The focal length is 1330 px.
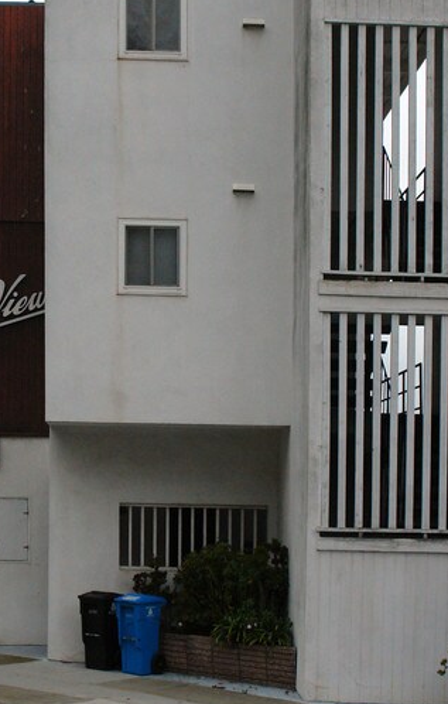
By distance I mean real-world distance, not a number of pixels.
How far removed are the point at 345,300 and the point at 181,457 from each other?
3812 mm

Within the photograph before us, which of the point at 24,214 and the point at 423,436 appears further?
the point at 24,214

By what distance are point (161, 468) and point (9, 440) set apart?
2.57 meters

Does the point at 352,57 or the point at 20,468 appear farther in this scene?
the point at 20,468

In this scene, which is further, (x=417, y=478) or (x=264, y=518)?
(x=264, y=518)

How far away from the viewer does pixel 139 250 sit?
52.0ft

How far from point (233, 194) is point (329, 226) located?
1957mm

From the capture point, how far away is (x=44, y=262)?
17.6m

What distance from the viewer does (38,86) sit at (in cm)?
1838

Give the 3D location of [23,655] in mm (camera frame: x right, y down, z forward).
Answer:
(-2590, 3895, 17392)

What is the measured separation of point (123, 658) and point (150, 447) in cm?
261

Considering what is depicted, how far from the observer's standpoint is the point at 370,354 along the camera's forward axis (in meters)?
14.3

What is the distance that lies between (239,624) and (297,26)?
6924mm

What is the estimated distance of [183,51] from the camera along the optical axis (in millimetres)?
15868

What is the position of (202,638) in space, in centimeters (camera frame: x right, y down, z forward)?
(-25, 327, 1555)

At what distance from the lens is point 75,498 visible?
16736 mm

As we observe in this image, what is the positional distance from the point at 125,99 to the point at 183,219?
1.61 metres

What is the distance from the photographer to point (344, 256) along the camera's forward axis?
1420 cm

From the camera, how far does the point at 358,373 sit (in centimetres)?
1426

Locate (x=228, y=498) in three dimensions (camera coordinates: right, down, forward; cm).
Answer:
(5, 183, 1694)

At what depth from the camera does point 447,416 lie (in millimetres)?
14179
